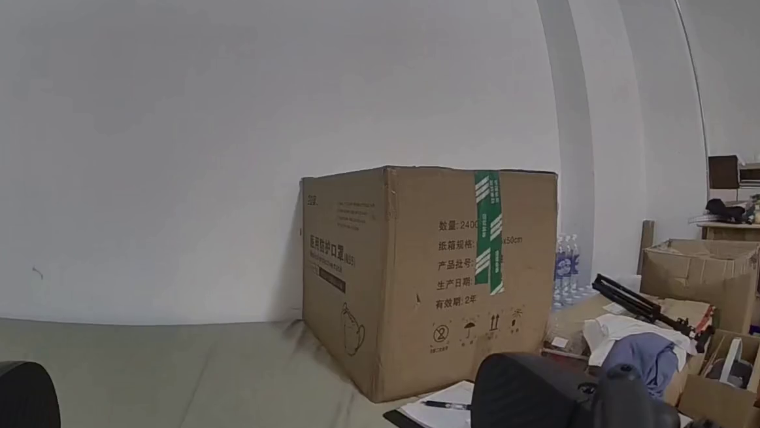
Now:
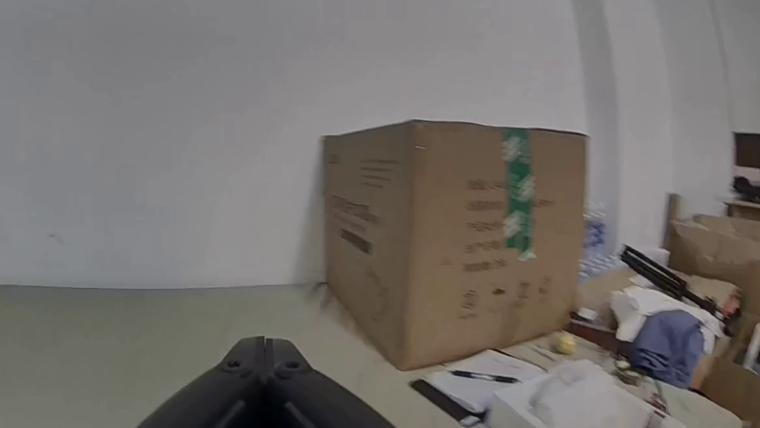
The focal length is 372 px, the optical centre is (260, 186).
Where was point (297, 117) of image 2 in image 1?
[275, 158]
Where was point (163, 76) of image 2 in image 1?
[146, 116]
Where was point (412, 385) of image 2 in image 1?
[386, 416]
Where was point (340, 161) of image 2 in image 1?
[318, 203]
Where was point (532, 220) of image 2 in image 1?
[502, 256]
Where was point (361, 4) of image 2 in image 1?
[338, 49]
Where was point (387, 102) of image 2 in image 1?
[363, 143]
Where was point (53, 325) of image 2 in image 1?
[35, 358]
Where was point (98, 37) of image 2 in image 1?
[84, 75]
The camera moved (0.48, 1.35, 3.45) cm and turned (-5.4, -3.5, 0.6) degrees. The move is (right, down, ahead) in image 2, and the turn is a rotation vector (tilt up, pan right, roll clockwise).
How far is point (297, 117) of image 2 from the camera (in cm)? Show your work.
Same point in image 1: (275, 158)
Lens distortion: small
With the camera's turn undone = (275, 158) rotated by (5.4, 3.5, -0.6) degrees = (298, 122)
Parallax in y = 122 - 117 = 5 px, too small to triangulate
Estimated depth ~ 122.5 cm
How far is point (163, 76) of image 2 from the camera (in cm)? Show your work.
Same point in image 1: (146, 116)
Lens distortion: small
With the camera's turn undone = (146, 116) rotated by (5.4, 3.5, -0.6) degrees = (167, 82)
Parallax in y = 82 - 76 = 6 px, too small to triangulate
Estimated depth ~ 116.0 cm
